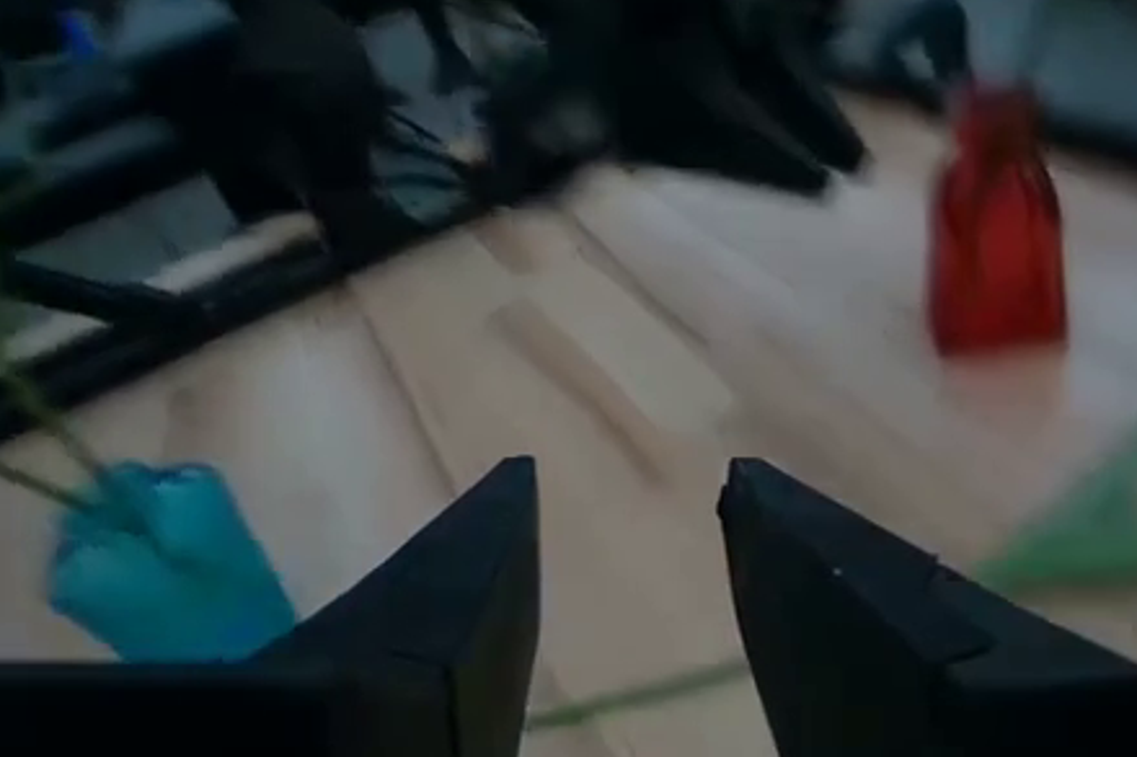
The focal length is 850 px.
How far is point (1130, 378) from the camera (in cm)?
33.2
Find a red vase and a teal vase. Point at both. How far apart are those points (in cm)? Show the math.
Red vase: at (998, 308), depth ≈ 35.3 cm
Teal vase: at (166, 585), depth ≈ 29.9 cm
Gap in the image plane ≈ 34.0 cm
Depth gap = 35.3 - 29.9 = 5.4 cm
Total distance = √(gap in the image plane² + depth gap²) = √(34.0² + 5.4²) = 34.4 cm
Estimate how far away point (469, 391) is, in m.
0.453
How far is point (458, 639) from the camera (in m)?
0.061
